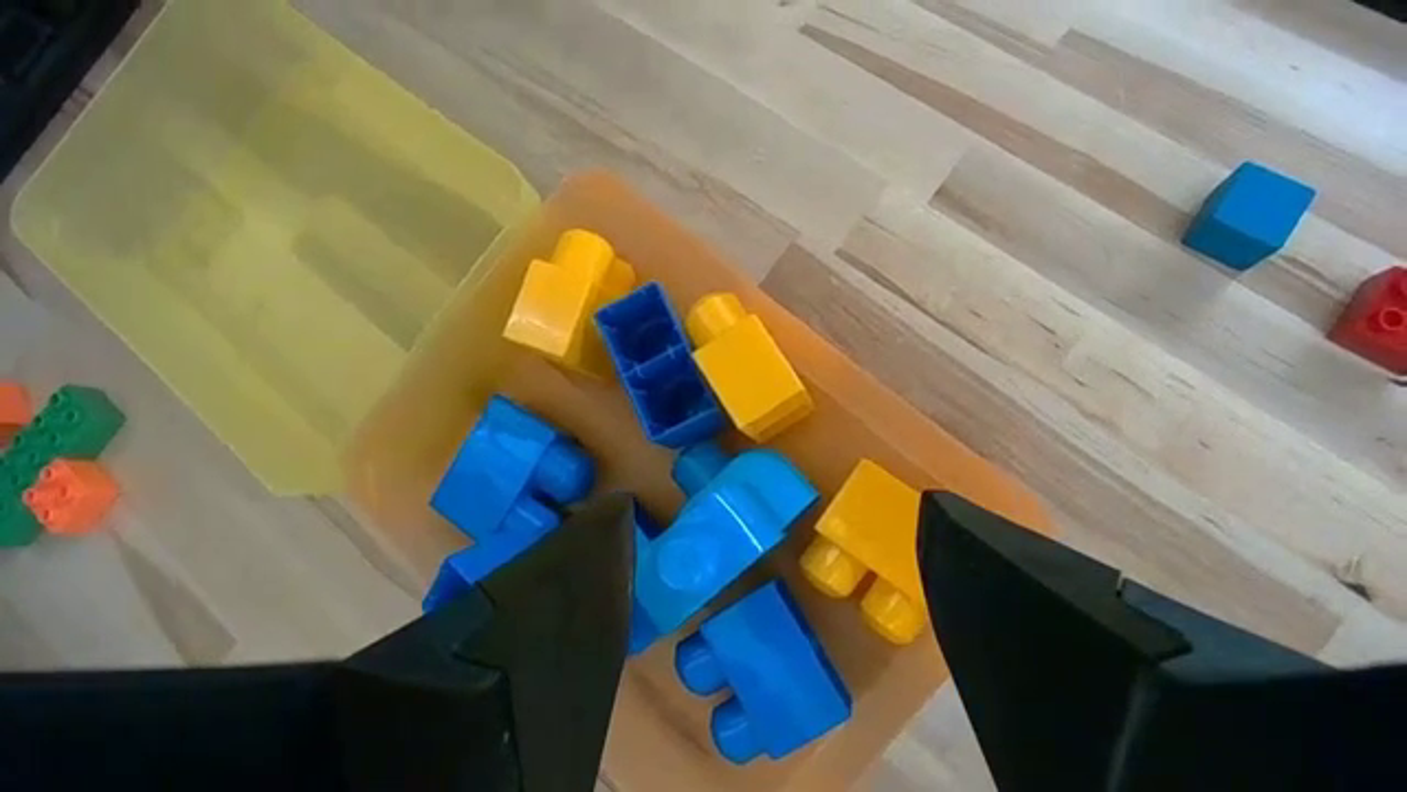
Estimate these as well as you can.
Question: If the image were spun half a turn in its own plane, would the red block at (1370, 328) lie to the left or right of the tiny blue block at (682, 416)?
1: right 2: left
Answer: 2

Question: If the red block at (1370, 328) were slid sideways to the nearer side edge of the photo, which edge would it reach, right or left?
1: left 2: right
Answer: 2

